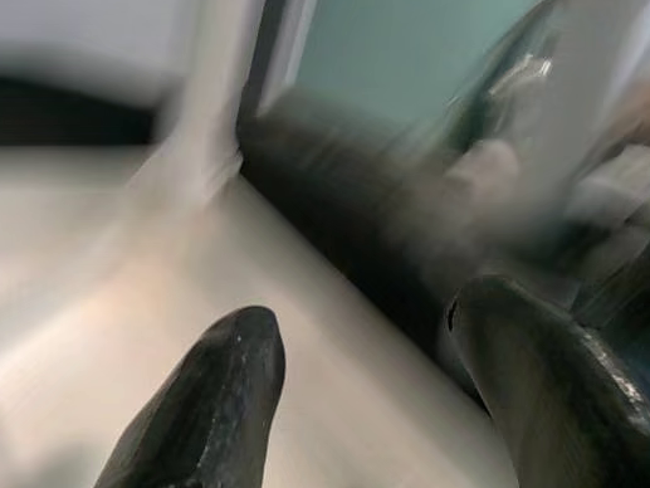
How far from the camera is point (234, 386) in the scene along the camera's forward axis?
2.75 inches

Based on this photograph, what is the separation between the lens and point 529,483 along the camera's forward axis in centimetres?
7.1

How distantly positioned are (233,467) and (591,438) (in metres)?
0.044

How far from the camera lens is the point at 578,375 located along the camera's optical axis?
0.215ft

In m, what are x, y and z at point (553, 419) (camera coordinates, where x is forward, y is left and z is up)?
(0.068, -0.031, -0.024)

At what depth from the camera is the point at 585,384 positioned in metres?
0.064

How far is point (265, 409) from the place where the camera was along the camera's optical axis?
0.082 m

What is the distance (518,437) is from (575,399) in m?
0.014

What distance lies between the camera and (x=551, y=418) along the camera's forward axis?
68 mm

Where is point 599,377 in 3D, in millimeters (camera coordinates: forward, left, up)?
(64, -34, -17)

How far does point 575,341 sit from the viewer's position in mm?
70

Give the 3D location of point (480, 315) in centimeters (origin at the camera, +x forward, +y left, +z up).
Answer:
(9.1, -2.8, -1.3)

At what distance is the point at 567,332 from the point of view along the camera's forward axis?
72 mm

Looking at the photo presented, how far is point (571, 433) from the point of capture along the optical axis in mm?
64
